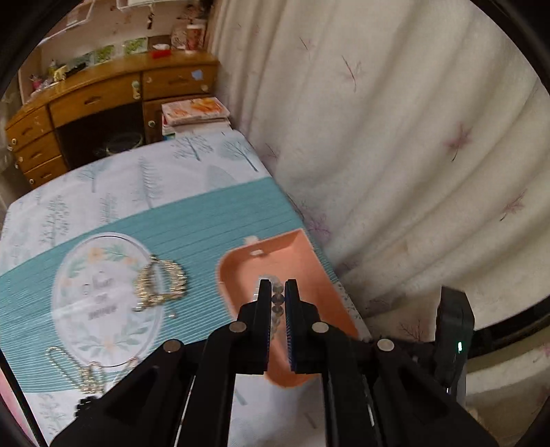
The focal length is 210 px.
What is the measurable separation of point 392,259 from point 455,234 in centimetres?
10.3

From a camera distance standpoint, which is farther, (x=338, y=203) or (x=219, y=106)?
(x=219, y=106)

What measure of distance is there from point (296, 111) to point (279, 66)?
0.607 ft

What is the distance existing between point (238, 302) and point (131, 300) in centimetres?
14.6

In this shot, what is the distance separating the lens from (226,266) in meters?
0.254

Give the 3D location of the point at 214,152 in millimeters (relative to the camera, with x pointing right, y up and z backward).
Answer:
(-123, 167, -405)

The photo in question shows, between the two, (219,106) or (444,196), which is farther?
(219,106)

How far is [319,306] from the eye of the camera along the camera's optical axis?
11.25 inches

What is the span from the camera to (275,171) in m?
0.507

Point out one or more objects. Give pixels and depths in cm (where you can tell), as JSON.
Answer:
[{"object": "pearl bracelet", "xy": [277, 303]}, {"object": "curtain", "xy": [395, 155], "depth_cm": 26.0}, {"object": "desk", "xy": [103, 100]}, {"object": "gold bracelet", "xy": [162, 282]}, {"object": "peach tray", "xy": [241, 265], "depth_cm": 28.3}]

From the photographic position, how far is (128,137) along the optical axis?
2.558 feet

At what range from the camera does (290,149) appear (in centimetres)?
42.8

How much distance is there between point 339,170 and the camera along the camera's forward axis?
16.16 inches

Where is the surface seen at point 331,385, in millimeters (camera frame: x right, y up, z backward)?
(17, -44, -48)

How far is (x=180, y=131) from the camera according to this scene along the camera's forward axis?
25.63 inches

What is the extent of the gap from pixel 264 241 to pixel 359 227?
175 mm

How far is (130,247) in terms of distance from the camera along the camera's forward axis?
0.258 meters

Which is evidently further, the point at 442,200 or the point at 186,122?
the point at 186,122
